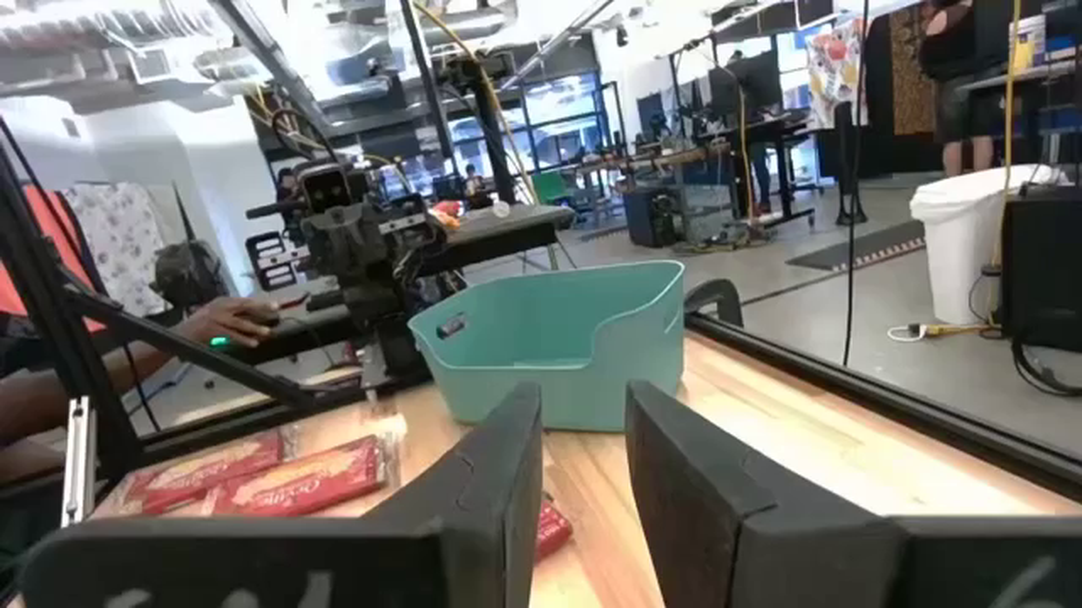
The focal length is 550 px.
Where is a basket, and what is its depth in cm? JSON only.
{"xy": [577, 330], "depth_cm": 67.2}
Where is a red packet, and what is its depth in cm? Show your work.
Position in the image: (340, 473)
Opposite edges: (214, 514), (384, 460)
Size in pixels = sqrt((384 - 214)^2 + (514 - 460)^2) = 178 px
Physical size ≈ 15.6 cm
Depth = focal length * physical size / size in pixels = 550 * 15.6 / 178 = 48.2 cm
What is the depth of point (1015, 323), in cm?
195.8
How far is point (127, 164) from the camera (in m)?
4.676
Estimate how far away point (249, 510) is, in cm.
48.3
